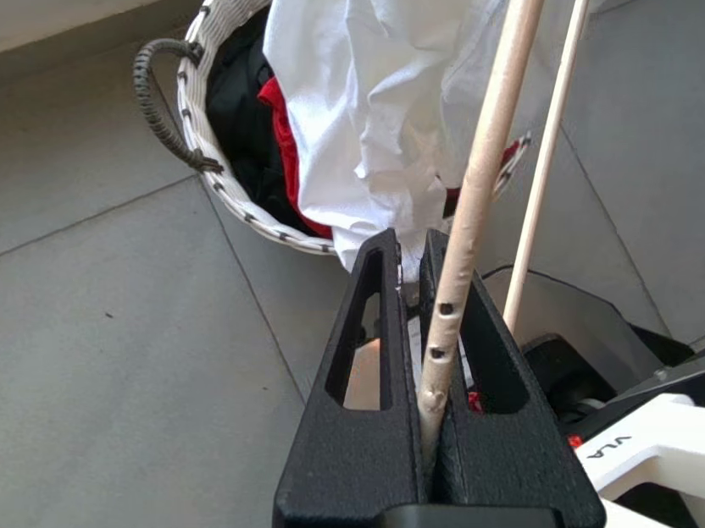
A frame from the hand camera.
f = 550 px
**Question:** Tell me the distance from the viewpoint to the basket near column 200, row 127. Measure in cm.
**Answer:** 57.6 cm

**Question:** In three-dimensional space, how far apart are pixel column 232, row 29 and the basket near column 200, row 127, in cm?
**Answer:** 13.6 cm

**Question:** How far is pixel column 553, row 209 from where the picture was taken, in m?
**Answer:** 0.976 m

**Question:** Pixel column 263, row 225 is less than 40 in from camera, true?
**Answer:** Yes

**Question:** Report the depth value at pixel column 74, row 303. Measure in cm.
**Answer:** 85.8 cm

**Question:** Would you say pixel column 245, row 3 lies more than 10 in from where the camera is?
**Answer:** Yes

